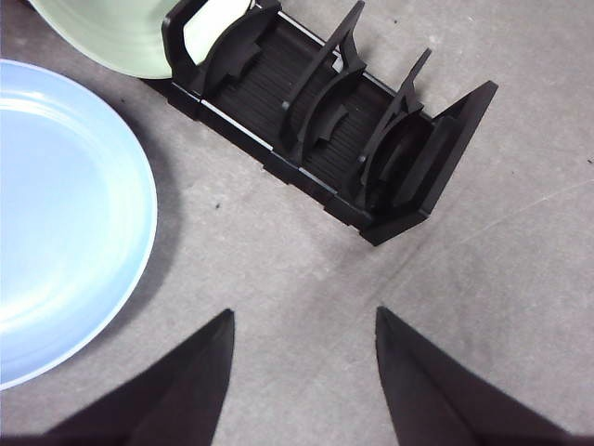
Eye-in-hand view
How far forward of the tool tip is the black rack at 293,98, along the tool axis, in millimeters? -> 155mm
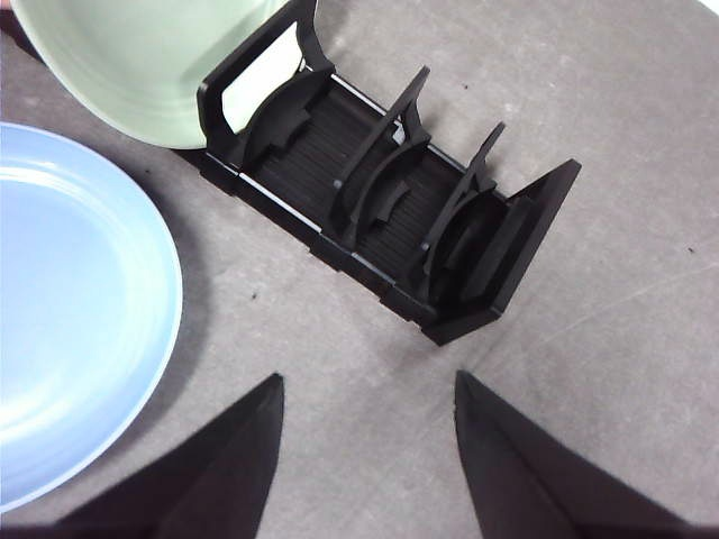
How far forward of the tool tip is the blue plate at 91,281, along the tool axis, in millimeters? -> 155mm
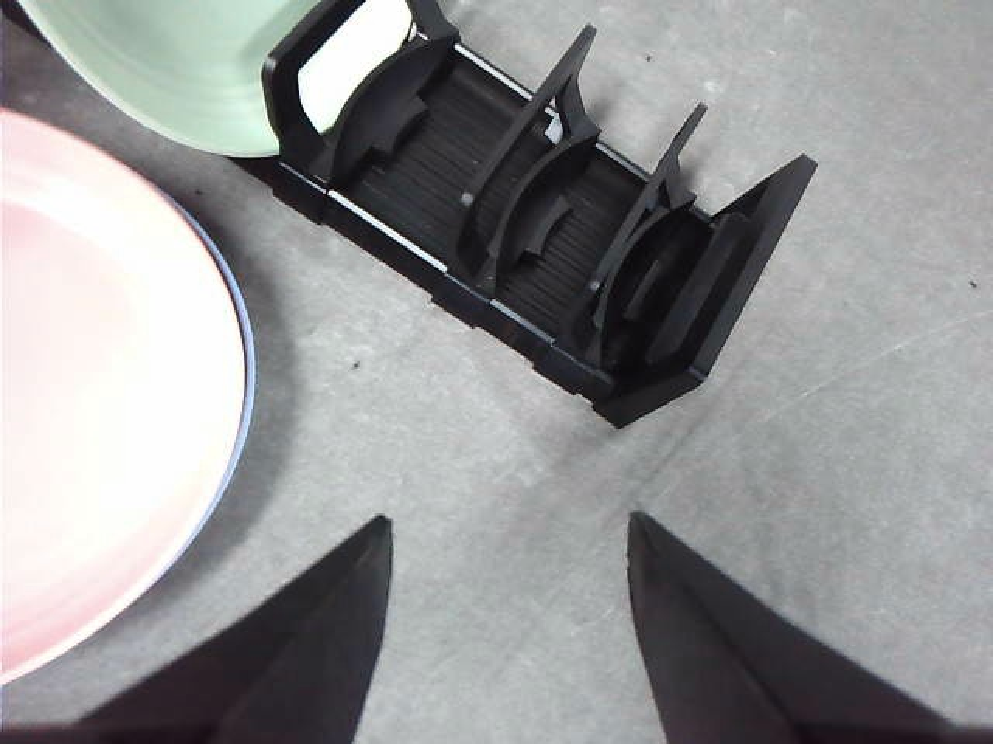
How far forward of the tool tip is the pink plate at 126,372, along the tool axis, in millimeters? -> 151mm
